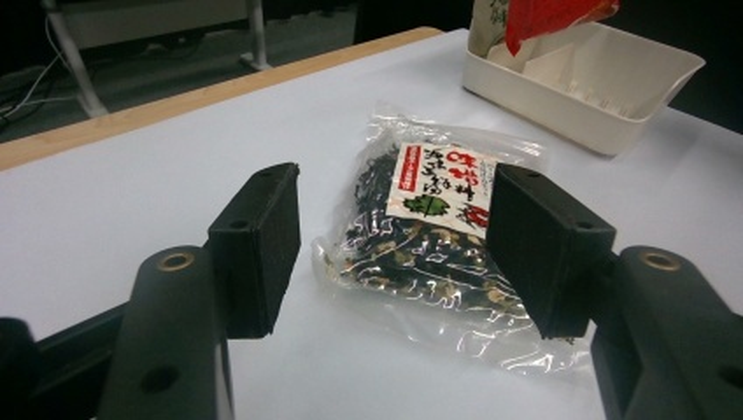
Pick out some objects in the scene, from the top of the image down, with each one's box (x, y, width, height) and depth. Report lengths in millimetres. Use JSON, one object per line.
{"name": "white plastic bin", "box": [463, 23, 241, 133], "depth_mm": 499}
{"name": "clear plastic food package", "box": [314, 107, 273, 266], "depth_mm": 259}

